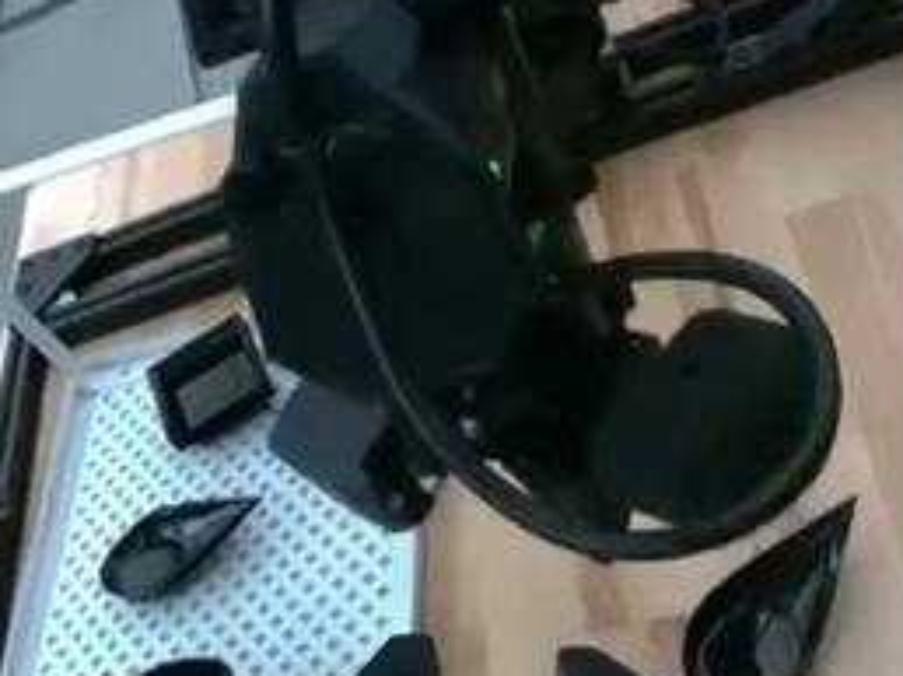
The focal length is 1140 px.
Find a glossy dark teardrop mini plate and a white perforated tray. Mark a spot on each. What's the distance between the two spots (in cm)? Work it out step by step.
Glossy dark teardrop mini plate: pixel (761, 618), depth ≈ 44.8 cm
White perforated tray: pixel (302, 600), depth ≈ 54.8 cm
Gap in the image plane ≈ 19.0 cm
Depth gap = 54.8 − 44.8 = 10.0 cm
Straight-line distance = √(gap in the image plane² + depth gap²) = √(19.0² + 10.0²) = 21.5 cm
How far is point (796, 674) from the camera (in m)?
0.43
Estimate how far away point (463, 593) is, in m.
0.52
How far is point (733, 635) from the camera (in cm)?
45.0
